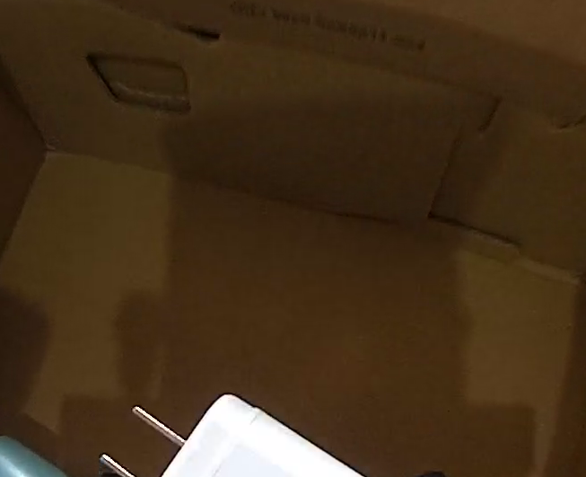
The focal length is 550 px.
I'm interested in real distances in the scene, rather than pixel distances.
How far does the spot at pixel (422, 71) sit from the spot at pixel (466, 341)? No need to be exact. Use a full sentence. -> The distance of the spot at pixel (466, 341) from the spot at pixel (422, 71) is about 4 inches.
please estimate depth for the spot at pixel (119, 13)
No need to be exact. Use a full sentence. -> The spot at pixel (119, 13) is at a depth of 5 inches.
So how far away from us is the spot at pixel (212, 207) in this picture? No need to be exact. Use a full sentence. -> Along the camera's viewing axis, the spot at pixel (212, 207) is 7 inches out.
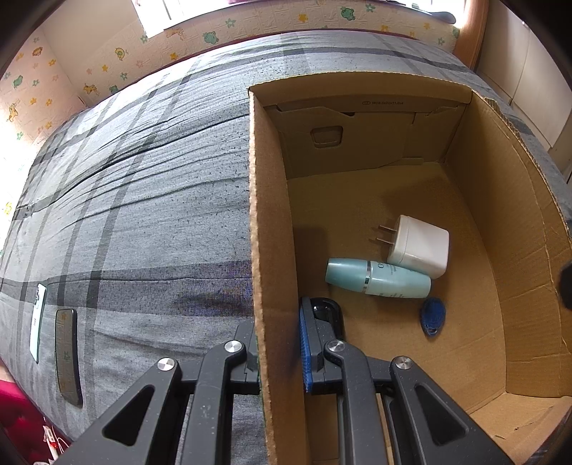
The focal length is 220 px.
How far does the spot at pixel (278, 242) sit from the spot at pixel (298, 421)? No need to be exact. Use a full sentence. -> The distance of the spot at pixel (298, 421) from the spot at pixel (278, 242) is about 4 inches.
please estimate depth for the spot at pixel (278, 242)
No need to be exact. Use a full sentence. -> The spot at pixel (278, 242) is at a depth of 4 inches.
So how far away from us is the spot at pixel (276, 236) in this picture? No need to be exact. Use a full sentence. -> Along the camera's viewing axis, the spot at pixel (276, 236) is 4 inches out.
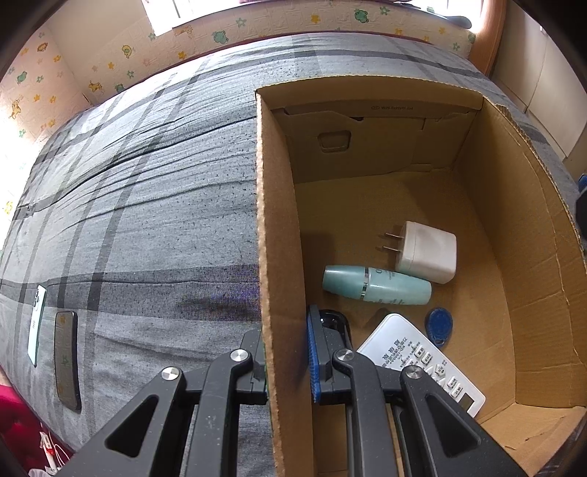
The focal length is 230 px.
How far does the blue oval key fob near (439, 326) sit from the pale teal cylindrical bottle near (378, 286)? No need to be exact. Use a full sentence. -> The distance of the pale teal cylindrical bottle near (378, 286) from the blue oval key fob near (439, 326) is about 3 inches.
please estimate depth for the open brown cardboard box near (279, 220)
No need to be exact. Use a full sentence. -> The open brown cardboard box near (279, 220) is at a depth of 4 inches.
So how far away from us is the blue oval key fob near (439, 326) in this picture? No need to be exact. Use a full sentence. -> Along the camera's viewing axis, the blue oval key fob near (439, 326) is 6 inches out.
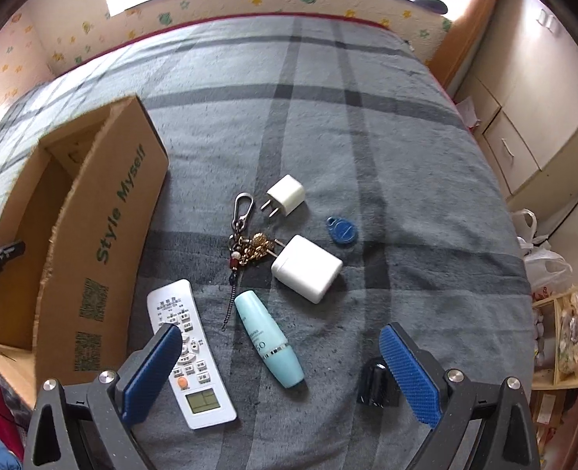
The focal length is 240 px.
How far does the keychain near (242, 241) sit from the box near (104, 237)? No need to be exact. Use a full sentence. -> The distance of the box near (104, 237) from the keychain near (242, 241) is about 5 inches.
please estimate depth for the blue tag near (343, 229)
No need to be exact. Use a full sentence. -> The blue tag near (343, 229) is at a depth of 9 inches.
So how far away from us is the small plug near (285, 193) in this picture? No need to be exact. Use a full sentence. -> Along the camera's viewing axis, the small plug near (285, 193) is 9 inches out.
